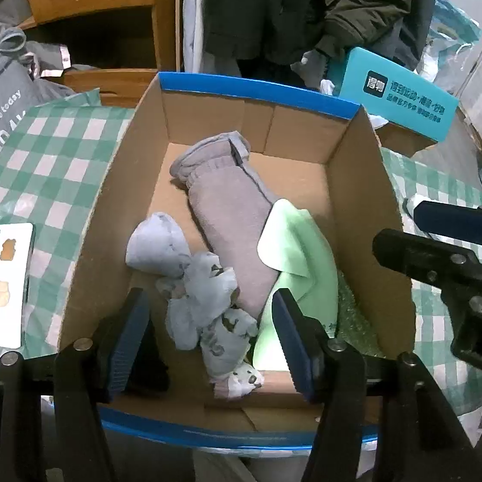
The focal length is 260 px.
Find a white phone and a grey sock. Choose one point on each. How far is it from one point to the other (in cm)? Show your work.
White phone: at (10, 243), depth ≈ 26.8 cm
Grey sock: at (230, 202), depth ≈ 24.7 cm
Difference across the image ≈ 27.7 cm
Depth difference = 26.8 - 24.7 = 2.1 cm
Total distance = √(difference across the image² + depth difference²) = √(27.7² + 2.1²) = 27.8 cm
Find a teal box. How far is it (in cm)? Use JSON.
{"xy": [391, 91], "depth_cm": 41.5}
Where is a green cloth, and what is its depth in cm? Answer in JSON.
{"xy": [292, 245], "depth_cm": 23.1}
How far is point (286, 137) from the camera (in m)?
0.298
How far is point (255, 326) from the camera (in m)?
0.204
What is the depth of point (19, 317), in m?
0.229
